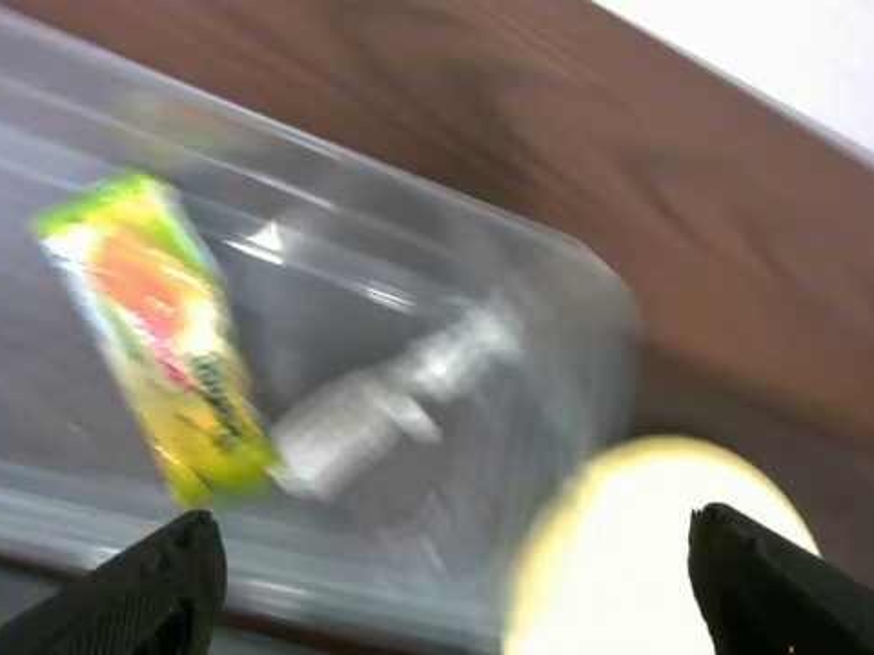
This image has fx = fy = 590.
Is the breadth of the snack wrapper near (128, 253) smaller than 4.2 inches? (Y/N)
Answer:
Y.
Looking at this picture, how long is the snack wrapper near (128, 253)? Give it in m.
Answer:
0.135 meters.
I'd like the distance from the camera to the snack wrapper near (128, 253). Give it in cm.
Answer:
23.2 centimeters.
